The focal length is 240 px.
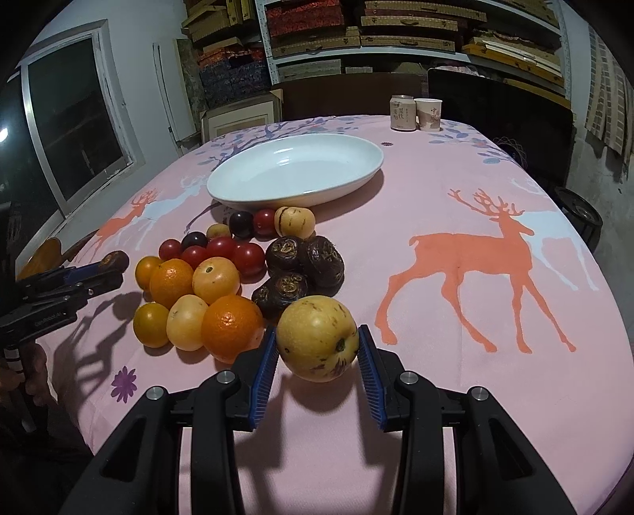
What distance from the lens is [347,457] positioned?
0.103 meters

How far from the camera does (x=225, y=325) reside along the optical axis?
135 millimetres

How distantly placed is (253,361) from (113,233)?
452 millimetres

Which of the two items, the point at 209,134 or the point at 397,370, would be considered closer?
the point at 397,370

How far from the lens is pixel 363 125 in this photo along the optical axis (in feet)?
1.792

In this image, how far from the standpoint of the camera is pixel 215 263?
0.192 m

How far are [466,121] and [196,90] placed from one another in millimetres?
1826

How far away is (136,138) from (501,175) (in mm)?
1719

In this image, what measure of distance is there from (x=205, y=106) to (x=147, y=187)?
1.501 m

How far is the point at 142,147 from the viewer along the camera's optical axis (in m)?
1.078

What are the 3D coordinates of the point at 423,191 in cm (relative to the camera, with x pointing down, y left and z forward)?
(-10.1, -13.5, 28.3)

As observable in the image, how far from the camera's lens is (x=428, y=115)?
459 millimetres

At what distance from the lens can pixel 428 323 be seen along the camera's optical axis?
15.7 centimetres

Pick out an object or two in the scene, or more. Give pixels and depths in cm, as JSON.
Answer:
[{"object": "yellow speckled fruit", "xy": [317, 337], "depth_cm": 10.4}, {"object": "can", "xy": [402, 113], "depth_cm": 46.8}, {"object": "paper cup", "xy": [428, 114], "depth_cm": 45.7}]

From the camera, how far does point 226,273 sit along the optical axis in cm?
18.6

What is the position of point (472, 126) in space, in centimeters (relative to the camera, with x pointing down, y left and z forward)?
(-78.2, -83.4, 95.3)

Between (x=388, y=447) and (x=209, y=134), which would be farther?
(x=209, y=134)

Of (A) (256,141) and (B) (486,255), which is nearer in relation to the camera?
(B) (486,255)
